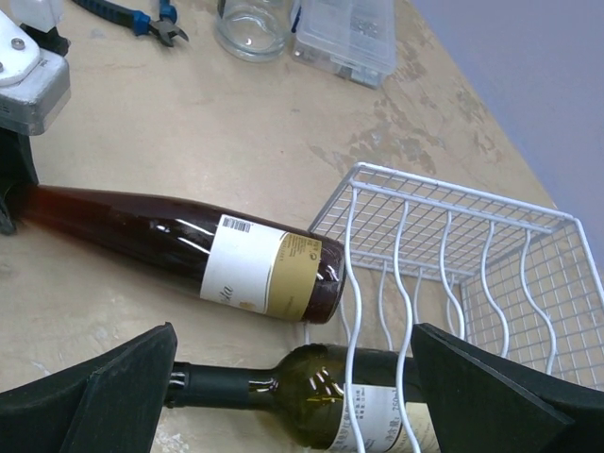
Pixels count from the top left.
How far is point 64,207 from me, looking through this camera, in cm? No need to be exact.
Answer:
31 cm
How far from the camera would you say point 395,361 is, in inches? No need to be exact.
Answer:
12 in
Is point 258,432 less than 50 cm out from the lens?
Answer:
yes
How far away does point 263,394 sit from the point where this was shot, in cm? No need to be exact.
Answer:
28 cm
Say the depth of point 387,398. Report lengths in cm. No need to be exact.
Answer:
28 cm
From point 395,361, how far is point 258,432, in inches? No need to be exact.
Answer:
5 in
